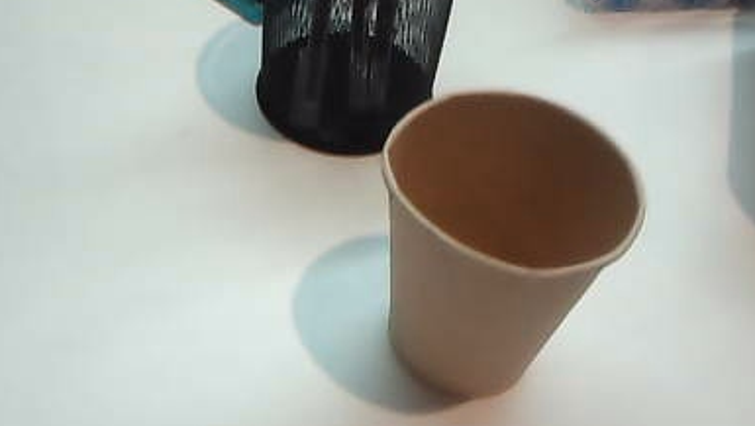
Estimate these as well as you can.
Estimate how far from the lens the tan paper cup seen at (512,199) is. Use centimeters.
31 cm
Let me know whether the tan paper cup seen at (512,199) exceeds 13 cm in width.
no
